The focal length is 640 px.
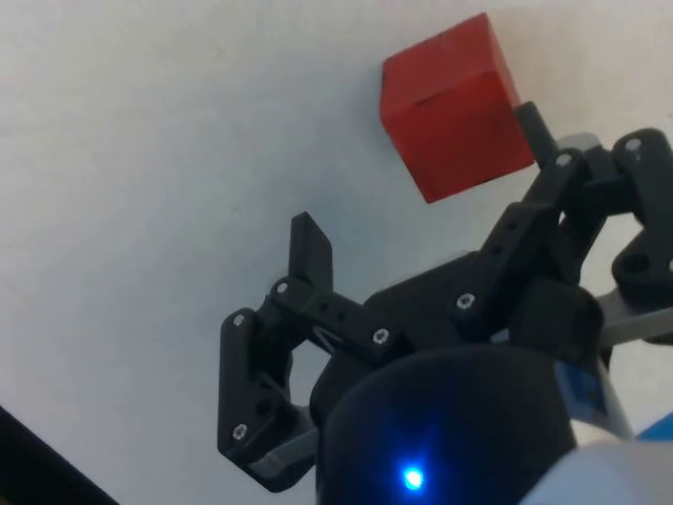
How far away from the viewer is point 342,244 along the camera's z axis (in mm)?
369

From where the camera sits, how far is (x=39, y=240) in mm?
387

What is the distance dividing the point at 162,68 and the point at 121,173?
0.070 m

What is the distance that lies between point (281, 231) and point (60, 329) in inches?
7.40

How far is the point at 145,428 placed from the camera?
0.524 metres

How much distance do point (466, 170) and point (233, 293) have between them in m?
0.195

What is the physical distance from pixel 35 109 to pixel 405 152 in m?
0.194

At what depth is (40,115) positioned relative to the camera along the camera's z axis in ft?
1.071

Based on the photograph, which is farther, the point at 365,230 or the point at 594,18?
the point at 365,230

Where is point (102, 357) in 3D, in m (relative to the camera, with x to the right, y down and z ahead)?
(-0.170, 0.067, 0.463)

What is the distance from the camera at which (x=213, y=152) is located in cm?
33.2

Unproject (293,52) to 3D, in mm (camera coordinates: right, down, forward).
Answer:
(-20, -96, 291)

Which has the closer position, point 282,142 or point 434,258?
point 282,142

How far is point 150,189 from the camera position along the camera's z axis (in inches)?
13.92

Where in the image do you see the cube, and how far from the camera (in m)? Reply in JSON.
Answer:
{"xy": [453, 108], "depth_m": 0.242}

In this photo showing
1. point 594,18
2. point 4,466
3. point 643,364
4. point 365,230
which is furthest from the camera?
point 4,466

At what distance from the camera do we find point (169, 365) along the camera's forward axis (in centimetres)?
46.3

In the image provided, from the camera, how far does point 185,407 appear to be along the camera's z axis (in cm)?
49.9
